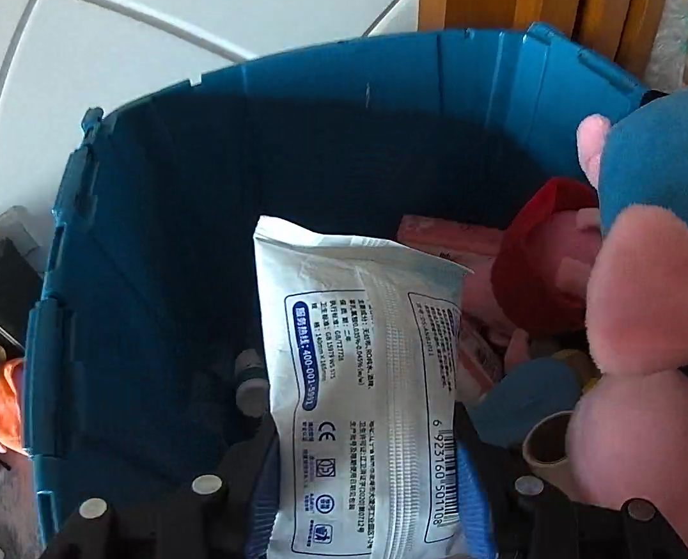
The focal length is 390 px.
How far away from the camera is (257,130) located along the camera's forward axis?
275 millimetres

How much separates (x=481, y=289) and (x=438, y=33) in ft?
0.711

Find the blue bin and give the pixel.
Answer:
(141,261)

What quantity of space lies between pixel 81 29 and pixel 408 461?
499 millimetres

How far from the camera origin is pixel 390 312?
0.347 feet

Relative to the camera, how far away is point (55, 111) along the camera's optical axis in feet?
1.147

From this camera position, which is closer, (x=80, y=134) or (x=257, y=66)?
(x=257, y=66)

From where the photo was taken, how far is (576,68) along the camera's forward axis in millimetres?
237

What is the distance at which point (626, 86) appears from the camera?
202 mm

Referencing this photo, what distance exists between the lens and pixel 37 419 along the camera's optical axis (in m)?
0.099

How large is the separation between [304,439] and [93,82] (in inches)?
18.79

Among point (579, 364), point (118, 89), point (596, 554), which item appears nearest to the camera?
point (596, 554)

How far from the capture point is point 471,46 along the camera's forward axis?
275 mm

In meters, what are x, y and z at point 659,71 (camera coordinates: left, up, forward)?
(-0.557, 0.391, 0.461)

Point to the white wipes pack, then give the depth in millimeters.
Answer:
(365, 389), 98 millimeters

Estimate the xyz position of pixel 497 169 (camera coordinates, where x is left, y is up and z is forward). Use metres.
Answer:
(-0.159, 0.118, 0.380)

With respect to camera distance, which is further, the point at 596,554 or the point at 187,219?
the point at 187,219

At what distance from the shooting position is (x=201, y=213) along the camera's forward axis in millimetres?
294

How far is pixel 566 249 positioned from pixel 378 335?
0.572 ft
